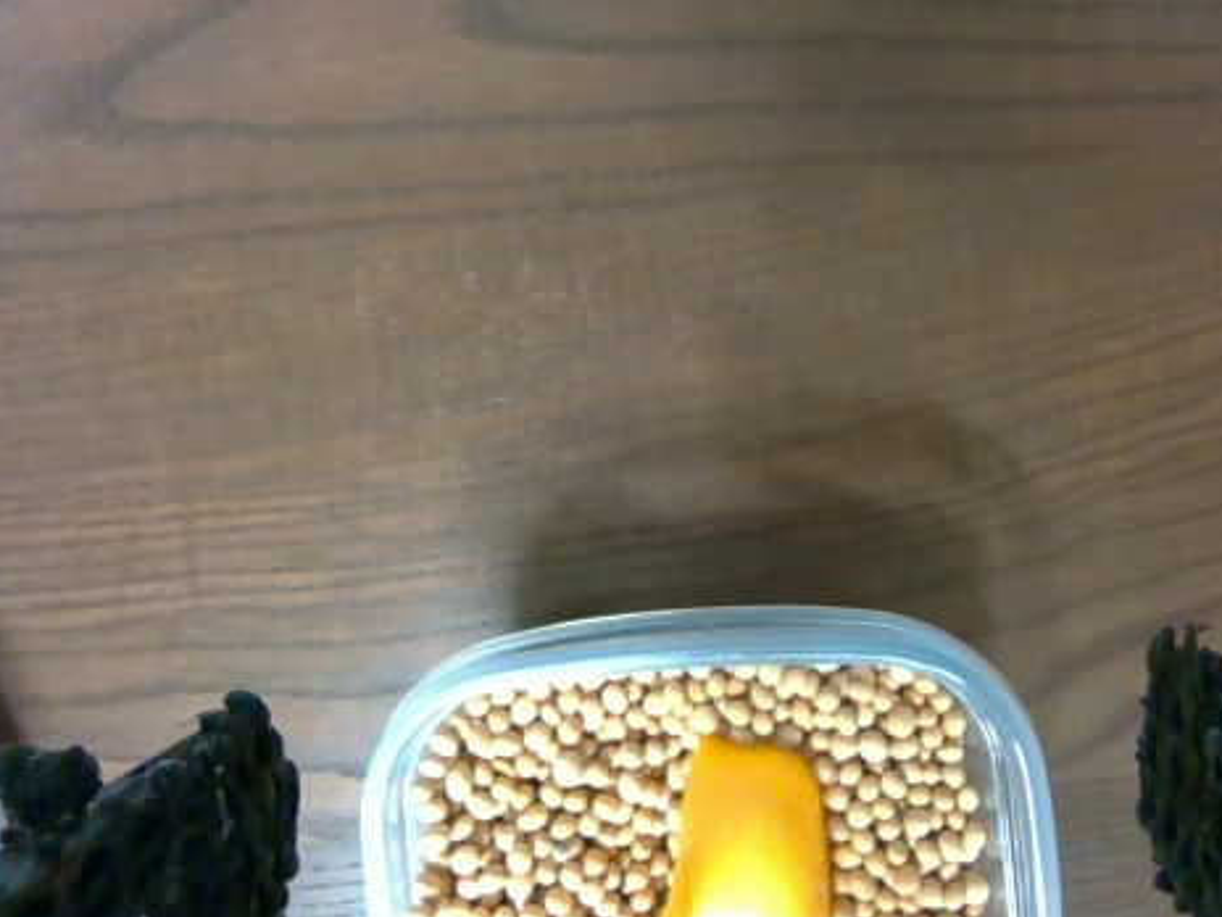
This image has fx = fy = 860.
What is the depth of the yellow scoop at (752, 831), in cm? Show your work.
Actual size ≈ 3.4 cm
Endpoints: (683, 831), (825, 831)
Size in the image = 825 - 683 = 142 px
Depth = focal length * actual size / size in the image = 860 * 3.4 / 142 = 20.6 cm
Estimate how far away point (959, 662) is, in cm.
19.5
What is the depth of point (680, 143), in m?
0.264
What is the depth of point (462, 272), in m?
0.269
